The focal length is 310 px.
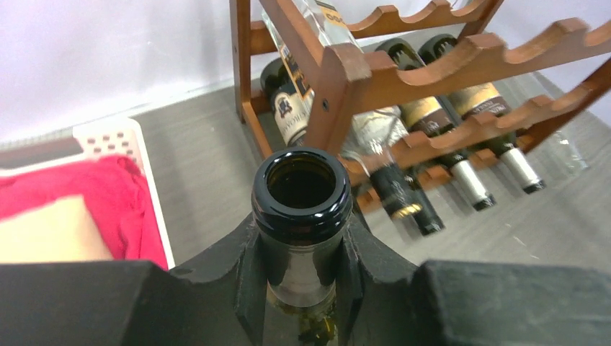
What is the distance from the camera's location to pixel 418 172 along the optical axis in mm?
427

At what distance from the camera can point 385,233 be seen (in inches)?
16.23

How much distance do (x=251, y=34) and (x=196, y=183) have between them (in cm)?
19.9

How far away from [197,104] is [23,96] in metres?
0.210

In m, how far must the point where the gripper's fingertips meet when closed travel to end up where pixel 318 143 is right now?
0.086

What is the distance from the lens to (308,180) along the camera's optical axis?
0.109m

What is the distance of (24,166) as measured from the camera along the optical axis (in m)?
0.333

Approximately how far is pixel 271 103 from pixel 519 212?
0.401m

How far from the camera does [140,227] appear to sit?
0.293 m

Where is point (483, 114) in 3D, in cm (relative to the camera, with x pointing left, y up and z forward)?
(-19.4, 6.5, 33.6)

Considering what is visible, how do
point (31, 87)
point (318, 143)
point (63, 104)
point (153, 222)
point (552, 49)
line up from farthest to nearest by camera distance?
point (63, 104) → point (31, 87) → point (153, 222) → point (552, 49) → point (318, 143)

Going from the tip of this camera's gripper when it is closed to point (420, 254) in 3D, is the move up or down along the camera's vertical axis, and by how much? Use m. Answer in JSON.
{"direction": "down", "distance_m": 0.085}

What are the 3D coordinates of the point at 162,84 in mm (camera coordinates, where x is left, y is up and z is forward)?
(220, 139, 476)

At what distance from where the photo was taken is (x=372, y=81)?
0.182 metres

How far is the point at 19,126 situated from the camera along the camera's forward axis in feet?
1.345

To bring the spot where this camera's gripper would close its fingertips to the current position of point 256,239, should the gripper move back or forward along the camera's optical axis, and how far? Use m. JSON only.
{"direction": "back", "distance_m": 0.053}

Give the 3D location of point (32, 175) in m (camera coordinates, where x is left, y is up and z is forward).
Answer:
(0.284, -0.001, 0.321)

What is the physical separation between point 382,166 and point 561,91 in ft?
2.010

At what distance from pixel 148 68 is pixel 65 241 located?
11.50 inches

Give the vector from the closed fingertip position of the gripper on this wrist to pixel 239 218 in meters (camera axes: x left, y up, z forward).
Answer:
(0.081, -0.037, 0.246)

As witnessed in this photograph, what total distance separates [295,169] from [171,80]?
1.473 ft

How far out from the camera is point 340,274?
1.31 inches

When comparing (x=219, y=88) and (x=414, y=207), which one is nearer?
(x=414, y=207)

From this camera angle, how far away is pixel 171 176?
0.411 meters

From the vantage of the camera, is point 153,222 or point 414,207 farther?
point 153,222

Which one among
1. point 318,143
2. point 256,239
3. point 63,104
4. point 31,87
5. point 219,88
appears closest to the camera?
point 256,239

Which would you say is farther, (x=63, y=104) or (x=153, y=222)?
(x=63, y=104)
